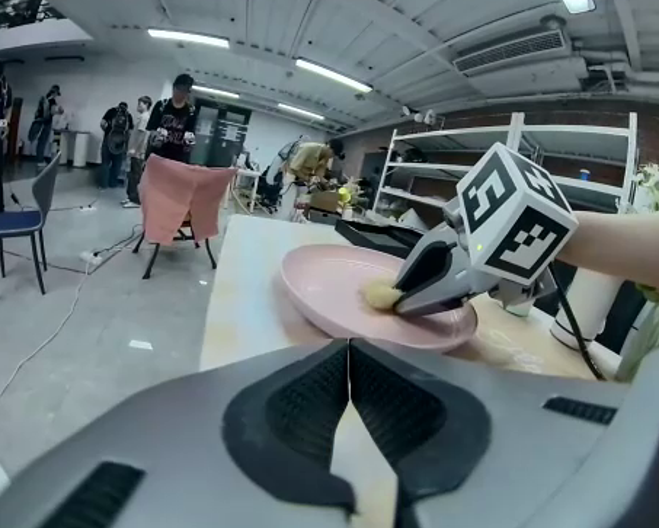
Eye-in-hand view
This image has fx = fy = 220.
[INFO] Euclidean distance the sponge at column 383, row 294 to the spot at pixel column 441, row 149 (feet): 10.9
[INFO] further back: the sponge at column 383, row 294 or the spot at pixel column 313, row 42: spot at pixel column 313, row 42
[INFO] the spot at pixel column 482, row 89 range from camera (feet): 5.8
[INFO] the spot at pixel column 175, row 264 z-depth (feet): 5.5
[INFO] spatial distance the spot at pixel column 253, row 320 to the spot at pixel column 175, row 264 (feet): 6.3
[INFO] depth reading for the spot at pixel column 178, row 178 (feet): 3.8
